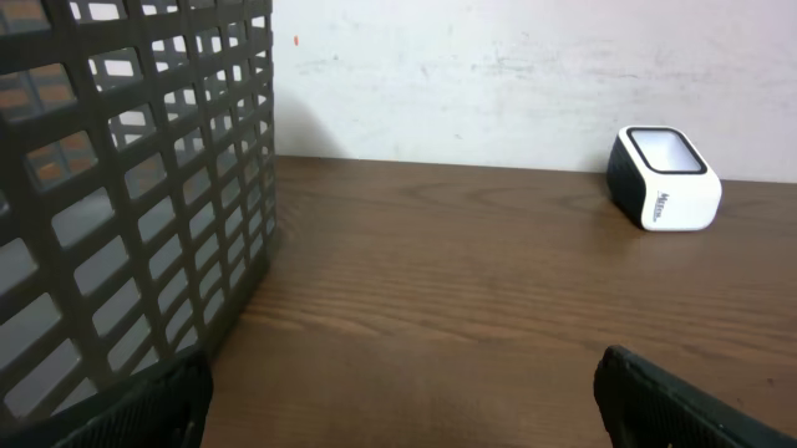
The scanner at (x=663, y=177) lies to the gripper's right.
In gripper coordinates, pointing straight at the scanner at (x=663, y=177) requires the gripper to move down.
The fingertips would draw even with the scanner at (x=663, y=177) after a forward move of 33.7 centimeters.
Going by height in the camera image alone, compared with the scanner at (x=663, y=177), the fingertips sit lower.
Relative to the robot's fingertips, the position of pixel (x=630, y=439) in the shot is lower.
